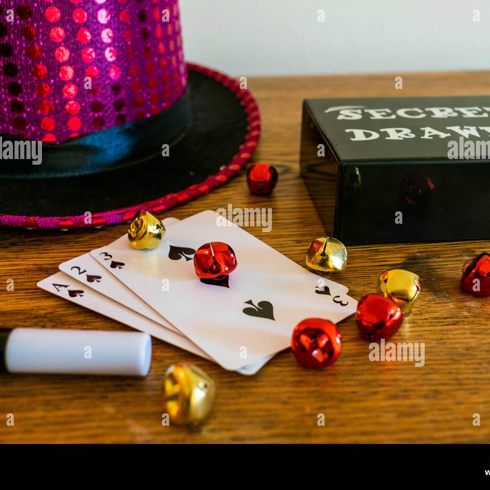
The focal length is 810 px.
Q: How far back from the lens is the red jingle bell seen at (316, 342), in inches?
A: 11.6 inches
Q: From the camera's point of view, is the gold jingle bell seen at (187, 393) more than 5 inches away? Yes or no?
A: Yes
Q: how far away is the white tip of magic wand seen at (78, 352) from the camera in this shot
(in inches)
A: 11.4 inches
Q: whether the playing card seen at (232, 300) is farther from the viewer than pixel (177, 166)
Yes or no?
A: No
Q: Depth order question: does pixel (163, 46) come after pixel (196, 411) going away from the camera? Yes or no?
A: Yes
